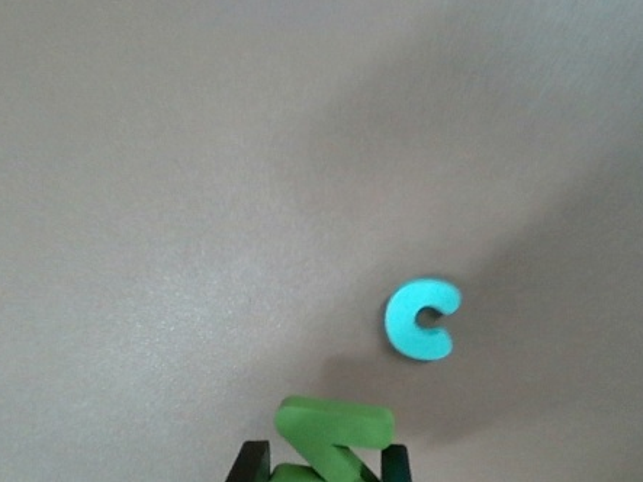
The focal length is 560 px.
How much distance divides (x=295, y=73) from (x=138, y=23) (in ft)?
0.17

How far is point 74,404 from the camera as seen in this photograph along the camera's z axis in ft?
0.63

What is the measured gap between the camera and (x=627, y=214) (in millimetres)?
164

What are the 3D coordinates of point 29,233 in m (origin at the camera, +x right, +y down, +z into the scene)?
(-0.095, -0.002, 0.189)

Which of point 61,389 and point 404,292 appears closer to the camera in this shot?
point 404,292

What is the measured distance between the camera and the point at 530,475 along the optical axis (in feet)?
0.57

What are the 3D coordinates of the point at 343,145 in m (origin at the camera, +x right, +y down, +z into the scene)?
(0.007, -0.029, 0.174)

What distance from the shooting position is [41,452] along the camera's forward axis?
194 mm

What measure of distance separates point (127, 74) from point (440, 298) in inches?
4.67

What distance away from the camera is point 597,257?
16.6cm

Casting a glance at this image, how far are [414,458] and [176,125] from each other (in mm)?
130

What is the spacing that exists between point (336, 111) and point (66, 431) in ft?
0.46

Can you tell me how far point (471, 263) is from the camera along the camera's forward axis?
0.17m

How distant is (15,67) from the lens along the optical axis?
186 mm

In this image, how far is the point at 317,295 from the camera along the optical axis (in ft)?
0.58

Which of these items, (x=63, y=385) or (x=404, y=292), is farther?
(x=63, y=385)

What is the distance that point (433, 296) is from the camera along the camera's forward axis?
16.7cm

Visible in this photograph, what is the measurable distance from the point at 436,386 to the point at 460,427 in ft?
0.05

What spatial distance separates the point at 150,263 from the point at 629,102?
15.5 centimetres

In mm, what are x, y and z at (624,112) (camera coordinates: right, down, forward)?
(90, -38, 163)
